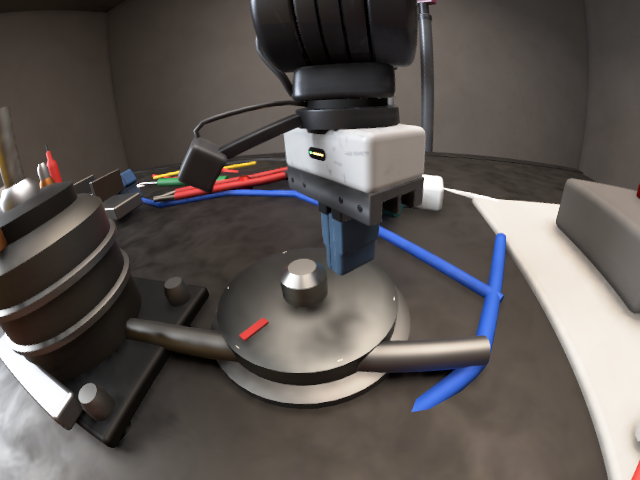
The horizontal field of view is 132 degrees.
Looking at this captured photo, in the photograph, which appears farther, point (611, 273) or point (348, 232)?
point (611, 273)

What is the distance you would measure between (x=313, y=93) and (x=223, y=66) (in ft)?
9.075

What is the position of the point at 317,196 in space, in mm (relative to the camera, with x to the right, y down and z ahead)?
(-2, -31, 194)

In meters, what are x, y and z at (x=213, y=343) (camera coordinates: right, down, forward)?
(-0.095, 0.092, 0.223)

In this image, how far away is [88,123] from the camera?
219.6cm

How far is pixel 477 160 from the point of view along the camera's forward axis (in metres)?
0.838

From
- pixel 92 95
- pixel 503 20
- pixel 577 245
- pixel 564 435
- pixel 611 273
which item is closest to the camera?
pixel 564 435

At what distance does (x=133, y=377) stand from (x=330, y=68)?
0.298 meters

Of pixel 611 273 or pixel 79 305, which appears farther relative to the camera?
pixel 611 273

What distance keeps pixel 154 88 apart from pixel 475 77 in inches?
128.69

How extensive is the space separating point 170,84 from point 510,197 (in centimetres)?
315.7

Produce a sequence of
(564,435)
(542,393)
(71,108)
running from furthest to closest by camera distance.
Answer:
(71,108) > (542,393) > (564,435)

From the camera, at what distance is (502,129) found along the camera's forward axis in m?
2.062

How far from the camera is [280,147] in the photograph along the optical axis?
2566mm

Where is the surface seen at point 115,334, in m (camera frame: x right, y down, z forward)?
(-0.213, 0.098, 0.222)

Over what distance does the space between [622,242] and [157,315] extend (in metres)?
0.598

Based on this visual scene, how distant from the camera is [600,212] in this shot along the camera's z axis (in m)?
0.258

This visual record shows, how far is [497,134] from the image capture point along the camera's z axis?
2.098 m

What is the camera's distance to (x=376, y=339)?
21.3 cm

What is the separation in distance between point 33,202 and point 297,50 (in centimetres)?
26.0

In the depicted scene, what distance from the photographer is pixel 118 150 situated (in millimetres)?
2744

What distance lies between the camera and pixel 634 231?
0.188 metres

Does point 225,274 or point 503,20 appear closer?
point 225,274
